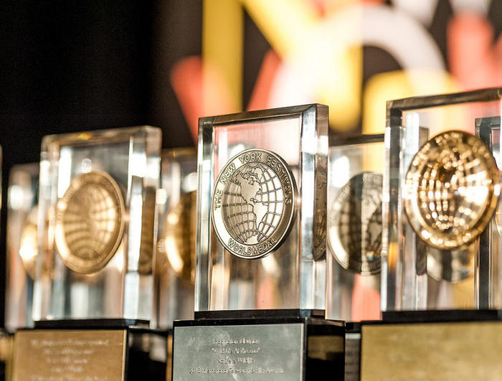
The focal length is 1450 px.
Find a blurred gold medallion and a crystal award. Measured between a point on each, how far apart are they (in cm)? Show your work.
Blurred gold medallion: pixel (452, 189), depth ≈ 83.8 cm
Crystal award: pixel (21, 246), depth ≈ 110.4 cm
Difference in the image plane ≈ 29.5 cm
Depth difference = 110.4 - 83.8 = 26.6 cm
Straight-line distance = sqrt(difference in the image plane^2 + depth difference^2) = sqrt(29.5^2 + 26.6^2) = 39.7 cm
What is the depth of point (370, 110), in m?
1.079
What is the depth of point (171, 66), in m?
1.236
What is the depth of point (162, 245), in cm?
101.4
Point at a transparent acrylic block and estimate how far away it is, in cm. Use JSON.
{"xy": [262, 210], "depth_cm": 88.6}
